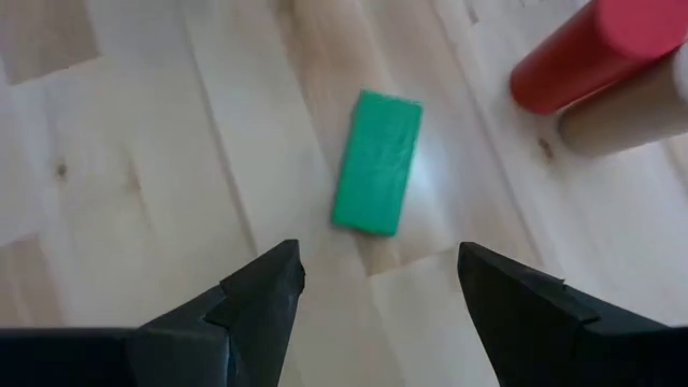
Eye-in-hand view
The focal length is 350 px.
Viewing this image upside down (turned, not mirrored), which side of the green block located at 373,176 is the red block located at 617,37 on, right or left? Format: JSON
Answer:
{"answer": "left"}
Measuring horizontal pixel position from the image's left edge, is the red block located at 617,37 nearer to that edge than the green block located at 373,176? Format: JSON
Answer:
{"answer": "no"}
